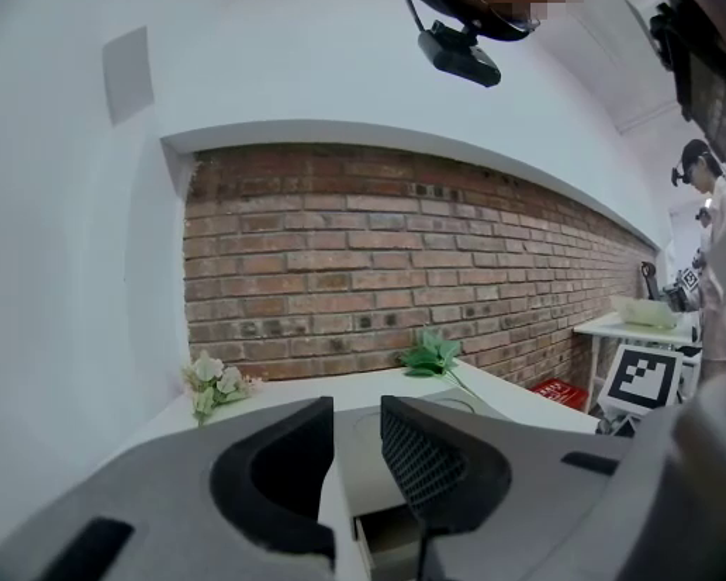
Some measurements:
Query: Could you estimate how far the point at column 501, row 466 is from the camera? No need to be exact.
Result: about 4 centimeters
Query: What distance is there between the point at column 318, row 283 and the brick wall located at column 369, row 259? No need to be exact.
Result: about 16 centimeters
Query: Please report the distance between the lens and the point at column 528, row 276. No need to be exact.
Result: about 77 centimeters
